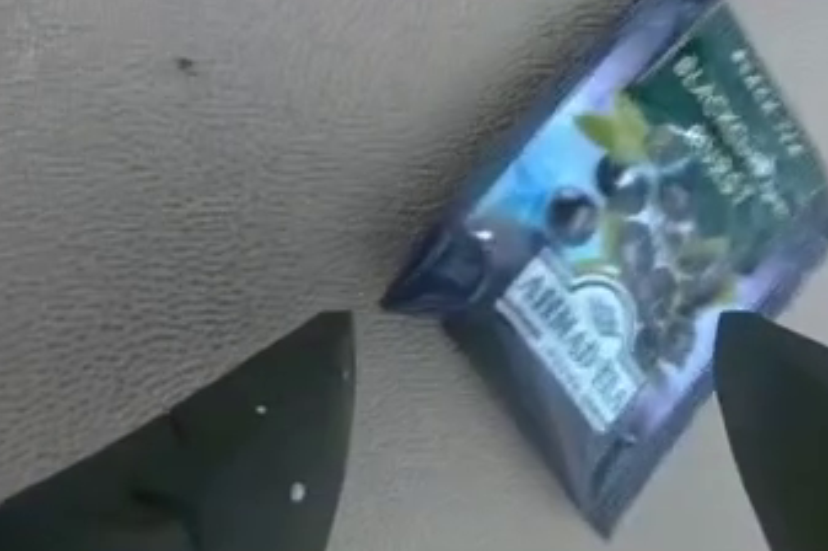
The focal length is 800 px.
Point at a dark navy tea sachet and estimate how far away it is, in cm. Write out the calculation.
Location: (654, 217)
Edges: (504, 397), (773, 87)
Span in pixels = √((773 - 504)² + (397 - 87)²) = 410 px
True span ≈ 6.7 cm
Depth = focal length × true span / span in pixels = 800 × 6.7 / 410 = 13.1 cm
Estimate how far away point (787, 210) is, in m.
0.137
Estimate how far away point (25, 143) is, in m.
0.103
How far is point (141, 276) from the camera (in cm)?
11.0
